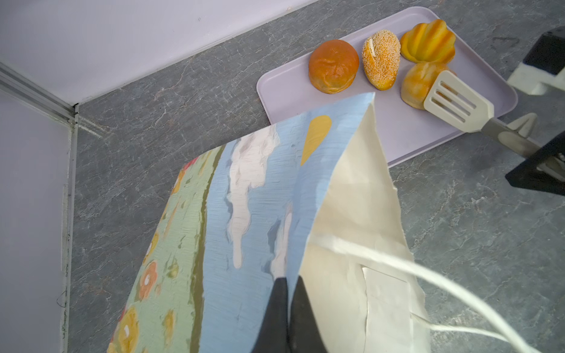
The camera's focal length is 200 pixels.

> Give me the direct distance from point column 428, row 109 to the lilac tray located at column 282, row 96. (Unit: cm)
24.9 centimetres
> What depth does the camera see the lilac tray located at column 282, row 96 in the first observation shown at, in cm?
40.5 centimetres
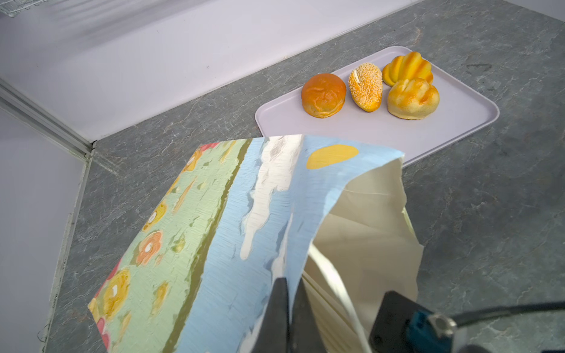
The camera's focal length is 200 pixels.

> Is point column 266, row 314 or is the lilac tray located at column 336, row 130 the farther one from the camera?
the lilac tray located at column 336, row 130
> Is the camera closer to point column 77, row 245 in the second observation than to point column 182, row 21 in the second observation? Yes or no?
yes
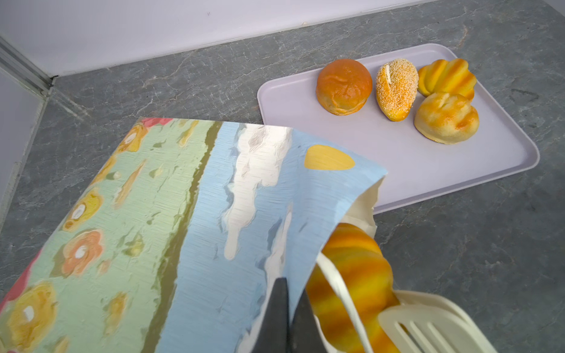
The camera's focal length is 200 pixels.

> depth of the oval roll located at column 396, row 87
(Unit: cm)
31.4 centimetres
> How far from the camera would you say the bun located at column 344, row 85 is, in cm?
32.1 centimetres
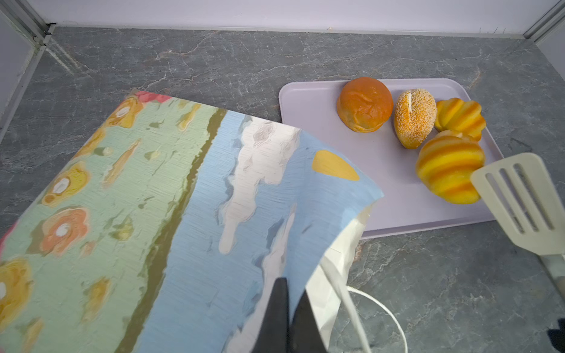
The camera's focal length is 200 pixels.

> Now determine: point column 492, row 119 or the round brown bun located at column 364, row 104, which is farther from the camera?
point column 492, row 119
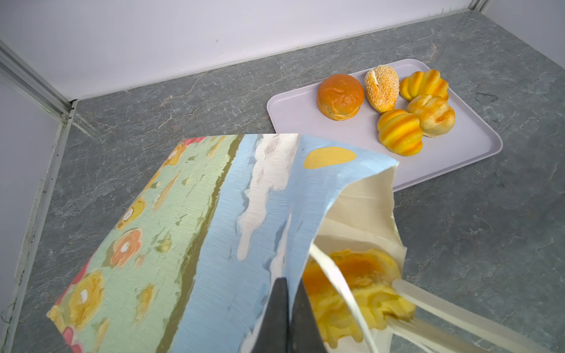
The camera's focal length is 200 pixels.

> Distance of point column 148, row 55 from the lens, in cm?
47.5 centimetres
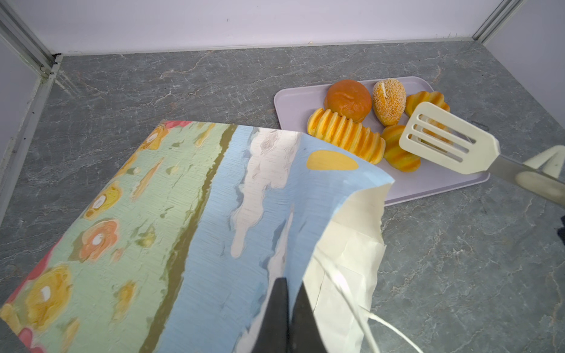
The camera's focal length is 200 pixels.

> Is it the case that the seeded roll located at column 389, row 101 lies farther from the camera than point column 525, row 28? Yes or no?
no
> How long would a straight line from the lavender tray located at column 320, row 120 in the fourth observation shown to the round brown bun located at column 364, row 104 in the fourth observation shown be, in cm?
7.5 centimetres
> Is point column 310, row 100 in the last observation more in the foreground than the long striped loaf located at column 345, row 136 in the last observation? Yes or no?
no
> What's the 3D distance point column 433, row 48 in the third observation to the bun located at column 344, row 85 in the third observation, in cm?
24.0 centimetres
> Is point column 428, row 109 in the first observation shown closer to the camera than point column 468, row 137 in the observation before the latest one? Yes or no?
yes
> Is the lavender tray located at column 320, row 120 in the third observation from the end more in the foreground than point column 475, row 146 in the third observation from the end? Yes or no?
no
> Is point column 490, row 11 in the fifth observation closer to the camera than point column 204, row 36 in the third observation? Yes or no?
no
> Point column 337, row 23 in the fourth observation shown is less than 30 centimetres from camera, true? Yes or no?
no
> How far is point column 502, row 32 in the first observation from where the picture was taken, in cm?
37.7 centimetres
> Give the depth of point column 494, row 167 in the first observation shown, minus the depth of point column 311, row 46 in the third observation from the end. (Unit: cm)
-13.0 centimetres
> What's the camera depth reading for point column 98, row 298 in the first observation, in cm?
34.0 centimetres
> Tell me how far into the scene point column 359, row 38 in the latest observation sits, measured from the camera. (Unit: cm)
55.6 centimetres
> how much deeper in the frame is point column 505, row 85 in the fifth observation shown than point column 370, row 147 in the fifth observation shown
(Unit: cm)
6.5 centimetres
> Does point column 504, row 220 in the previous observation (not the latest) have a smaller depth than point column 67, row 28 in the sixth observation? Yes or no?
yes
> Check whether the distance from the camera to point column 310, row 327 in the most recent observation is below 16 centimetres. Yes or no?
yes
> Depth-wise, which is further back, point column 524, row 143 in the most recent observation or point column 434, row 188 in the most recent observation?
point column 524, row 143 in the most recent observation
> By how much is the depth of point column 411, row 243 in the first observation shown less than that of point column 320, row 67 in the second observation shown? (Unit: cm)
22.3 centimetres
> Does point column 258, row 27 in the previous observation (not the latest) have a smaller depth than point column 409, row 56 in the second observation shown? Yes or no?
no
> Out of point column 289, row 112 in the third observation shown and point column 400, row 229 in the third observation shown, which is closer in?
point column 400, row 229 in the third observation shown
